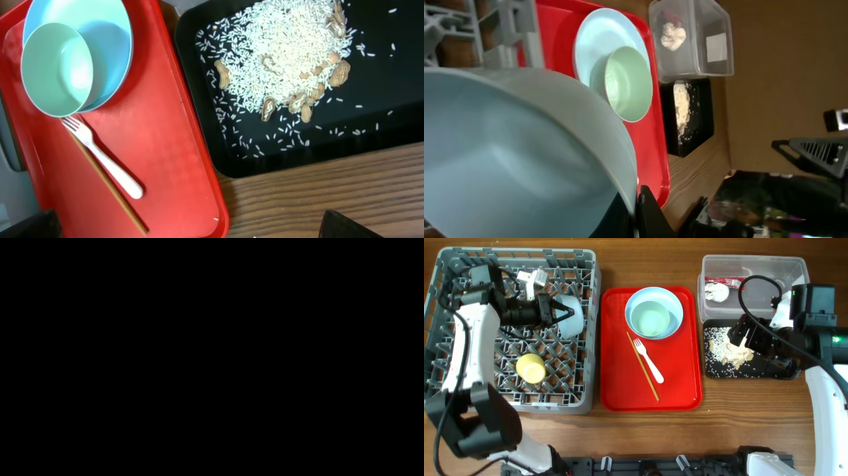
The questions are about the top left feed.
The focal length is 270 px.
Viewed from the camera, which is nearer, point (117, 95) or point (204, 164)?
point (204, 164)

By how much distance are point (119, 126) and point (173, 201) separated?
0.13m

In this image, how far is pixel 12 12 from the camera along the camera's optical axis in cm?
38.1

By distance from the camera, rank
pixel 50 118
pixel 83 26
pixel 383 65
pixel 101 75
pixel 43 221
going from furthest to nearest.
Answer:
pixel 50 118, pixel 83 26, pixel 101 75, pixel 383 65, pixel 43 221

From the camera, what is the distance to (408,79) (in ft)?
0.90

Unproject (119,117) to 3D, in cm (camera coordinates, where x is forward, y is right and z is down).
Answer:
(36.5, -12.8, -0.2)

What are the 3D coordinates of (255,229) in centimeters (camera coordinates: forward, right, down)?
(33.2, 5.3, 13.5)

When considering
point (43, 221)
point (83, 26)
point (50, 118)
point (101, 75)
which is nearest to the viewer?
point (43, 221)

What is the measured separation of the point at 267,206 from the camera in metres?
0.33

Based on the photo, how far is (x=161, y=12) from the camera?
321mm

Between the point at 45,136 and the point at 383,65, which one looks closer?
the point at 383,65

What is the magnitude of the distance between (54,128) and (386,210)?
0.45 meters

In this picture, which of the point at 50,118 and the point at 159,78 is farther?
the point at 50,118

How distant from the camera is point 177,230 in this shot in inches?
14.14

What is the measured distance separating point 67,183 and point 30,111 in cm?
13.1

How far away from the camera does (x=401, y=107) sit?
10.96 inches

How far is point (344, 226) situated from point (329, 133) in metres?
0.23

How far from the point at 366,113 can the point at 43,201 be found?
469 mm

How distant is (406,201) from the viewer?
287mm

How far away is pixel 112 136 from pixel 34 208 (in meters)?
0.20

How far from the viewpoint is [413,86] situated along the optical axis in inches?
10.79

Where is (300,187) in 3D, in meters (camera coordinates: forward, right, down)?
(0.313, 0.100, 0.078)

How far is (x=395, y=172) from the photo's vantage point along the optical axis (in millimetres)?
287
